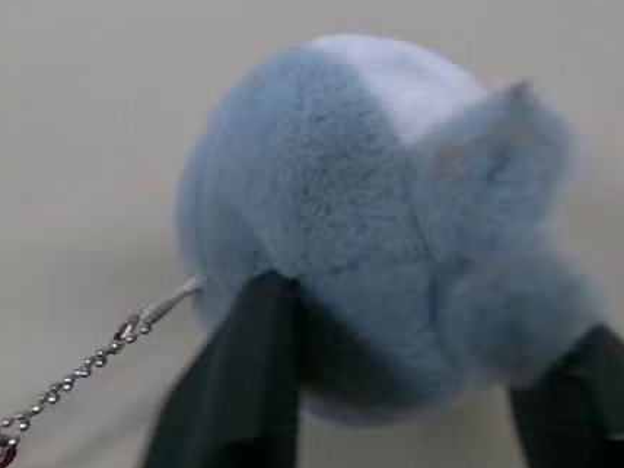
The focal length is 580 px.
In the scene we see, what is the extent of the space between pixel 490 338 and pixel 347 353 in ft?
0.077

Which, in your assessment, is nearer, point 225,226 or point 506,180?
point 506,180

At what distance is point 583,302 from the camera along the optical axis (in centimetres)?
6.6

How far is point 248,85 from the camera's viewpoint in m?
0.098

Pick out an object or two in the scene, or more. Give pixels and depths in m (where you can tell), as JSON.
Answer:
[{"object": "fluffy grey-blue pouch", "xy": [376, 220], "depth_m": 0.078}, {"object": "thin metal chain", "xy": [70, 381]}]

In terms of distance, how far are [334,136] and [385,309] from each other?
0.084 feet

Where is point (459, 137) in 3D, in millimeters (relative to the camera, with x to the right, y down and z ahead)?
(18, -12, 71)

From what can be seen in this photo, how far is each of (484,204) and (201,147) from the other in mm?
57

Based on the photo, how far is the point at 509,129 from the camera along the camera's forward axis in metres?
0.067

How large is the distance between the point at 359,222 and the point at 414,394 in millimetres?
25

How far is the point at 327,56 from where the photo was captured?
9.3 centimetres

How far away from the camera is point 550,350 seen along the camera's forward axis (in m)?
0.066

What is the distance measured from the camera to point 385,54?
9.4cm

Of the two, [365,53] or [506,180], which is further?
[365,53]

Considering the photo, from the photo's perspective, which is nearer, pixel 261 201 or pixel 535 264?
pixel 535 264

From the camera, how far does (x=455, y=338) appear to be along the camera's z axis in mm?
71

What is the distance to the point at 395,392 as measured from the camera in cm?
8.1

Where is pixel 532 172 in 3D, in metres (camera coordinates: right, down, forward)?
(0.026, -0.007, 0.066)
